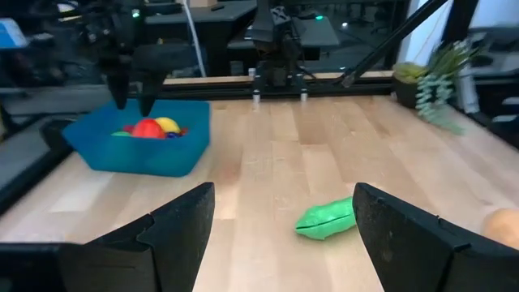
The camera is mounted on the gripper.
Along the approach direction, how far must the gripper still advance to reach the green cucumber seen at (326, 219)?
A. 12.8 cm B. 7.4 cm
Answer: A. 12.8 cm
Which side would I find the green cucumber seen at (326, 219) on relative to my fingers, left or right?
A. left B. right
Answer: B. right
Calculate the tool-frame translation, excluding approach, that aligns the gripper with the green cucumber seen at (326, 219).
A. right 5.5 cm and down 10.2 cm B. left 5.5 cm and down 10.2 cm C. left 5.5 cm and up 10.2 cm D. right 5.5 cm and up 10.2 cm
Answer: A. right 5.5 cm and down 10.2 cm
